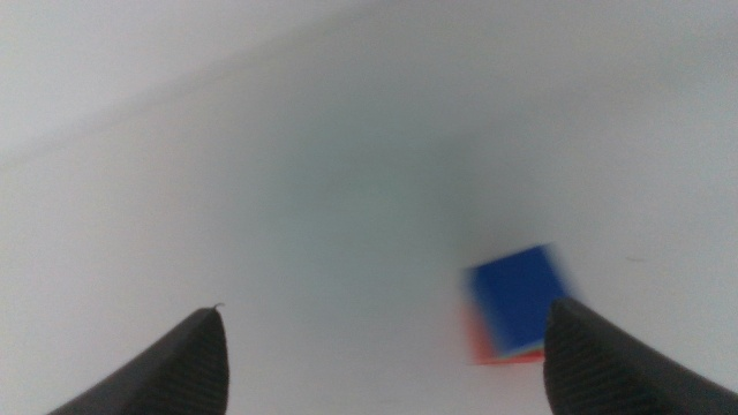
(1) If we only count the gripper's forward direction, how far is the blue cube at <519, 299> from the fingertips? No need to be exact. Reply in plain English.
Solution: For the fingertips to be even with the blue cube at <519, 299>, the arm must advance 0.14 meters.
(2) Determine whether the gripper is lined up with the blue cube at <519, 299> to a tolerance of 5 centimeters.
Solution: No.
